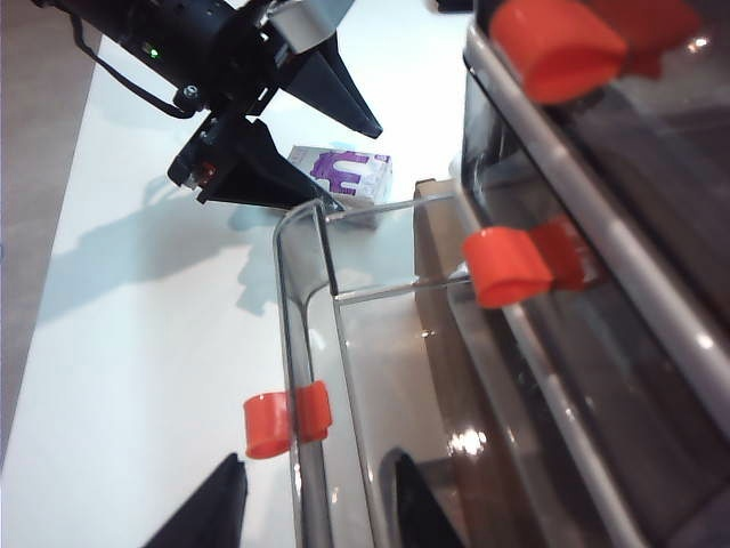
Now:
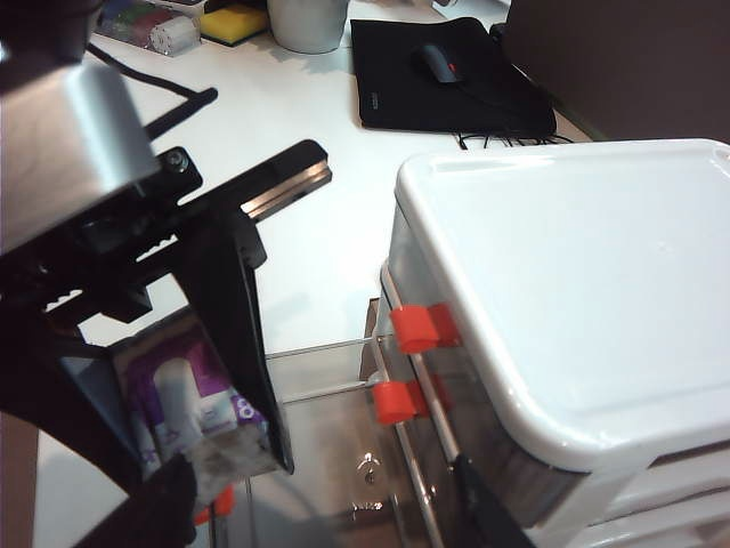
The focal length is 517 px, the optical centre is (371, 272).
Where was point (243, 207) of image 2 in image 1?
moved
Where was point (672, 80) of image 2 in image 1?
out of view
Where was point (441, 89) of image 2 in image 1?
out of view
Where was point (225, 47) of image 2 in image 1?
out of view
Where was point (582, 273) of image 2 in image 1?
out of view
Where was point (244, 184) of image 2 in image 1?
moved
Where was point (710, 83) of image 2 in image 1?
out of view
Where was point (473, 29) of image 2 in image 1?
out of view
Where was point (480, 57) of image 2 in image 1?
out of view
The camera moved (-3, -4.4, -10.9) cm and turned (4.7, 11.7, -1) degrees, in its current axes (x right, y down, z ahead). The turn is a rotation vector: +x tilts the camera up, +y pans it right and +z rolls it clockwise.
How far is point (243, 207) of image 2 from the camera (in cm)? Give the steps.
Match in image 1: it moved, so can't triangulate
Depth: about 18.9 cm
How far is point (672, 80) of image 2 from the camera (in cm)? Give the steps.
Match in image 1: out of view, so can't triangulate
Depth: about 61.8 cm
